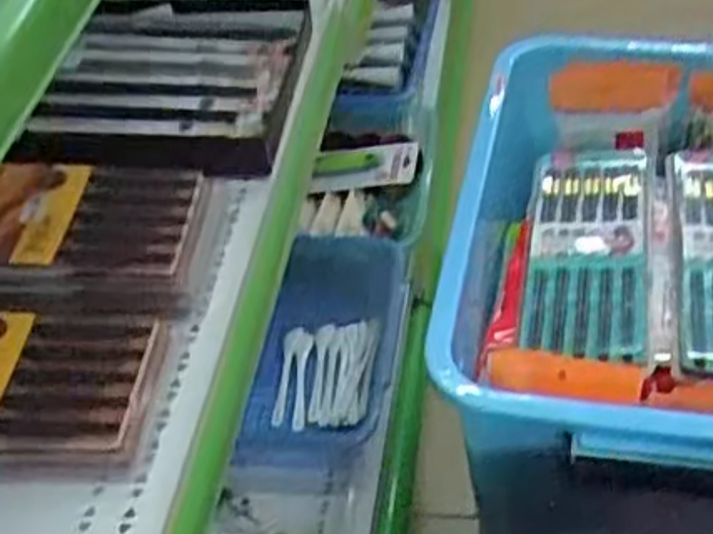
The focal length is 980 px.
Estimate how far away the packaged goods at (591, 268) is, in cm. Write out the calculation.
Edge pixels: (588, 150), (584, 358)
True size ≈ 18.7 cm
Size in the image = √((588 - 584)² + (358 - 150)²) = 208 px
Depth = focal length · true size / size in the image = 980 · 18.7 / 208 = 88.1 cm
